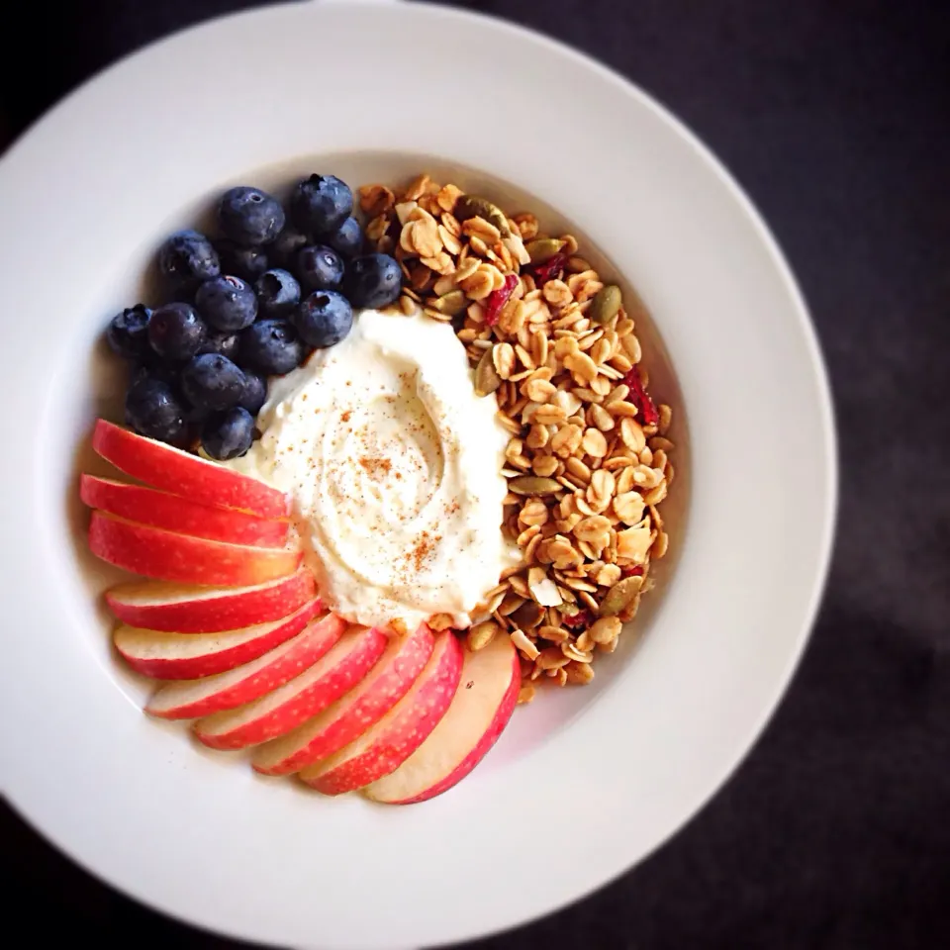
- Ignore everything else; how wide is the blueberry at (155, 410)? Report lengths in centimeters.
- about 2 centimeters
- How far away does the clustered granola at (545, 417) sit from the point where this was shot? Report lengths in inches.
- about 14 inches
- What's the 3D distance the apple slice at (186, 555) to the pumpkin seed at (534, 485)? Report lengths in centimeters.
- about 9 centimeters
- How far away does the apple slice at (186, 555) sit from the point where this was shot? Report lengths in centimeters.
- about 35 centimeters
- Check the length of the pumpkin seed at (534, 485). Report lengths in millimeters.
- about 15 millimeters
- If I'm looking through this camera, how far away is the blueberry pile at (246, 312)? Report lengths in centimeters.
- about 35 centimeters
